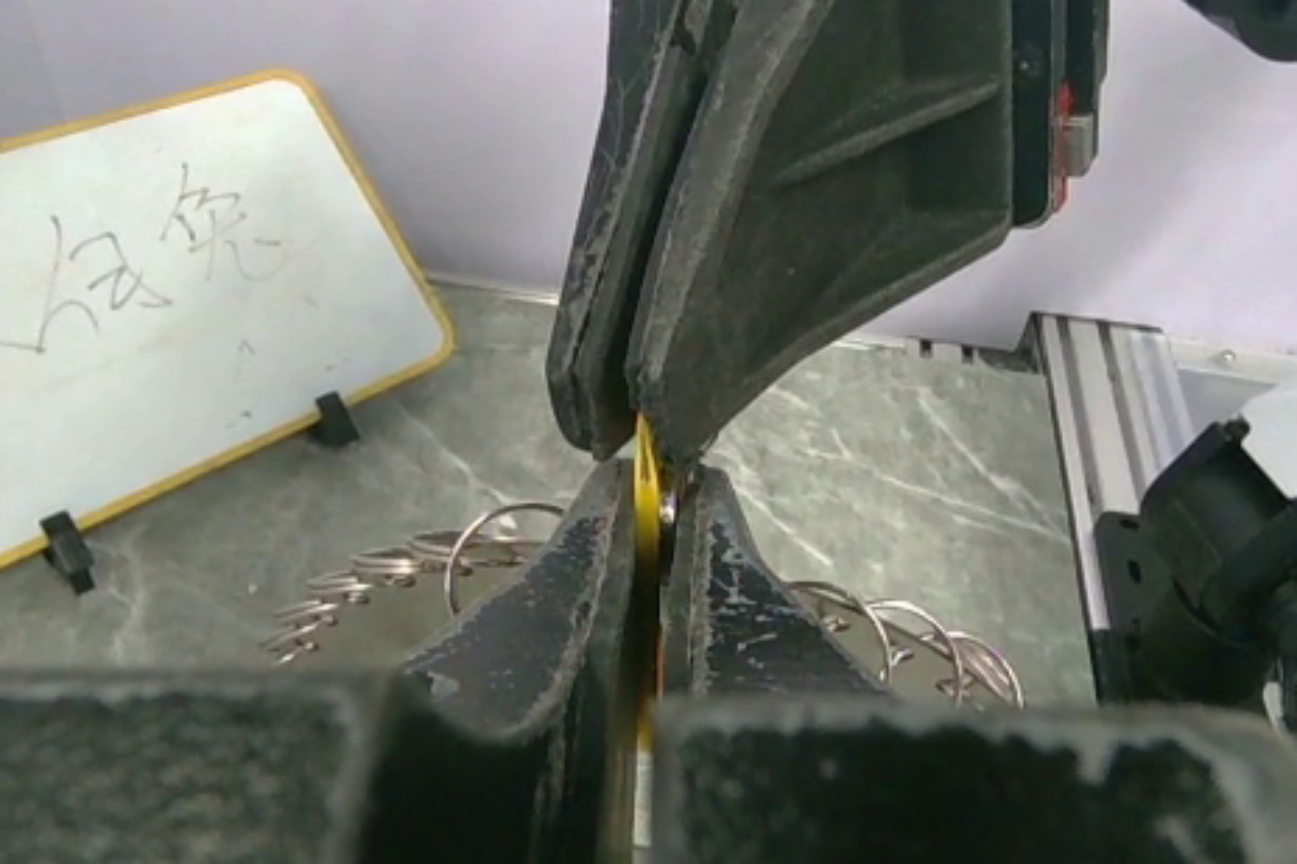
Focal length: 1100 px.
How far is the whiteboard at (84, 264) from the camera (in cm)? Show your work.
Physical span: about 21.1 cm
Edge pixels: (26, 137), (184, 479)
Span in pixels = sqrt((184 - 26)^2 + (479 - 137)^2) = 377 px
Distance from the camera = focal length * physical span / span in pixels = 1100 * 21.1 / 377 = 61.6 cm
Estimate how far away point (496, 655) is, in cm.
8.4
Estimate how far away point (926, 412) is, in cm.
70.4
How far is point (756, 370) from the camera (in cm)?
13.5
